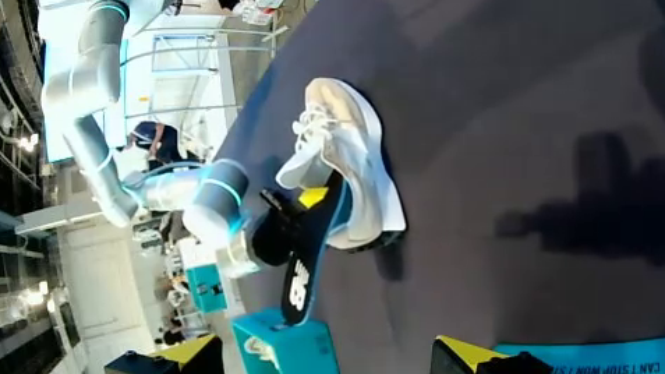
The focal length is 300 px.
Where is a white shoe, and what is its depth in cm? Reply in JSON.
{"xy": [338, 131], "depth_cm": 39.8}
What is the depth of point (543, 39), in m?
0.195
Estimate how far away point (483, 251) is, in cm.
31.8
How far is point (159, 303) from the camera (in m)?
6.278
